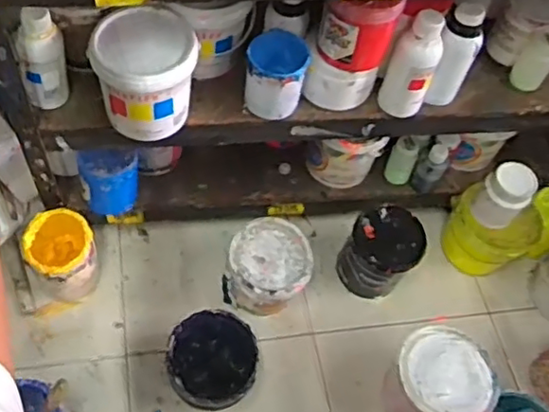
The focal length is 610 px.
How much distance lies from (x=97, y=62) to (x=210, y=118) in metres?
0.176

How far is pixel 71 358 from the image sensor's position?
0.924 meters

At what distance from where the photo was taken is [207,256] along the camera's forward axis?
1.035 meters

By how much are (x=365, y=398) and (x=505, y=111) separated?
18.08 inches

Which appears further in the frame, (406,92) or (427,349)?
(427,349)

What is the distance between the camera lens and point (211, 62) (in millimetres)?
800

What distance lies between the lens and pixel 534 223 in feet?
3.234

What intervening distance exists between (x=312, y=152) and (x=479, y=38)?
339 millimetres

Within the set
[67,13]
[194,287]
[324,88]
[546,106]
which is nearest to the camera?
[67,13]

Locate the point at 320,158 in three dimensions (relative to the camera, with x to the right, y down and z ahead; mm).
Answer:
(70, -79, 1000)

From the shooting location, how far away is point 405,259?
914mm

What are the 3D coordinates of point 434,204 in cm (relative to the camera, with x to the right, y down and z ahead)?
(26.6, -0.7, 107.9)

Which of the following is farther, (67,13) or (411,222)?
(411,222)

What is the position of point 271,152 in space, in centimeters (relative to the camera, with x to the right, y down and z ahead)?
(-0.9, -9.1, 103.3)

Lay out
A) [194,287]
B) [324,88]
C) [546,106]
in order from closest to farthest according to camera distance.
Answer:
[324,88], [546,106], [194,287]

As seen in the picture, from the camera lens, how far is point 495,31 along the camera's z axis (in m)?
0.875

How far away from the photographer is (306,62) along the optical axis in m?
0.744

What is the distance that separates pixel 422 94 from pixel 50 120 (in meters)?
0.480

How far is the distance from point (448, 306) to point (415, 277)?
0.215ft

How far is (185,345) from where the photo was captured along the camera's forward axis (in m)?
0.925

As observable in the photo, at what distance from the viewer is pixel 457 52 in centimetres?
76.3

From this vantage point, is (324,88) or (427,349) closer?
(324,88)

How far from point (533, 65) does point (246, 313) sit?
547 mm
